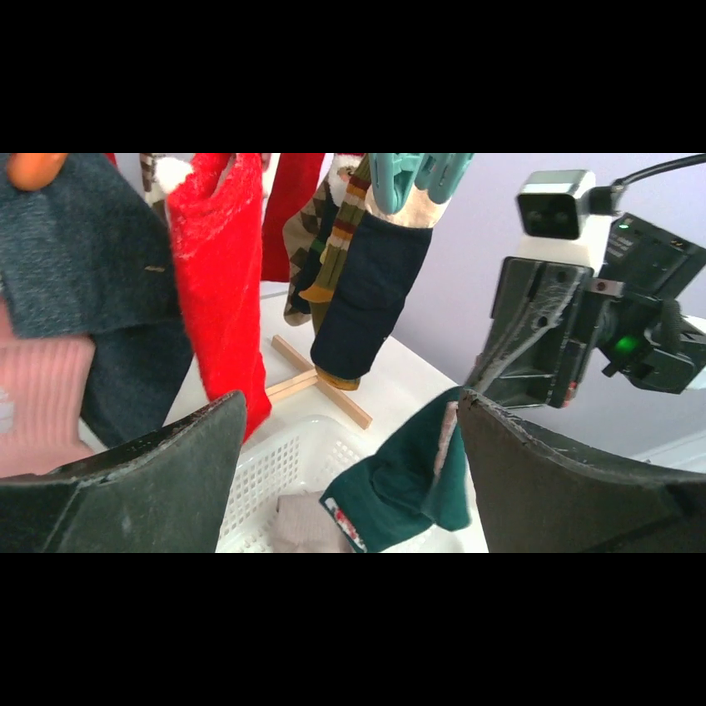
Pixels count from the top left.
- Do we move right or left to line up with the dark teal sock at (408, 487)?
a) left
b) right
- b) right
